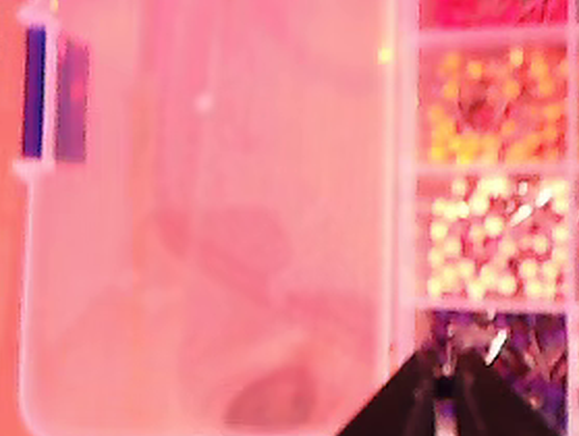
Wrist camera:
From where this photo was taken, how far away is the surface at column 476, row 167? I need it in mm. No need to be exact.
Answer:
175 mm.
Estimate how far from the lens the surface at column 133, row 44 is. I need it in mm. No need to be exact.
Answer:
218 mm.
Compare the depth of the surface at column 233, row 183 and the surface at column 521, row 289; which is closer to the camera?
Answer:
The surface at column 521, row 289.
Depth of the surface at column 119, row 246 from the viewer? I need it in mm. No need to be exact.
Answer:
218 mm.
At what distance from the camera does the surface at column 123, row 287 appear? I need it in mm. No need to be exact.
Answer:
217 mm.
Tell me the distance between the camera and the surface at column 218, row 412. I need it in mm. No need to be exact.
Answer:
207 mm.
